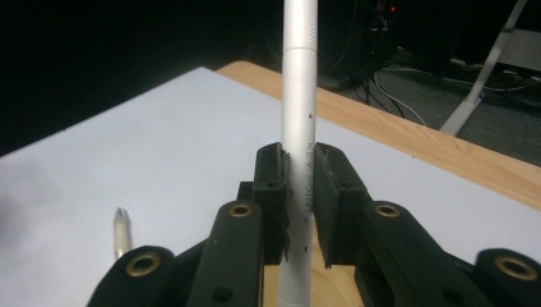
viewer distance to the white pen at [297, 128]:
8.6 cm
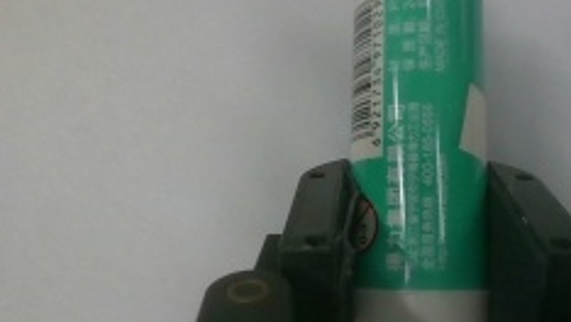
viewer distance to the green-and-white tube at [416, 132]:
9.2 cm
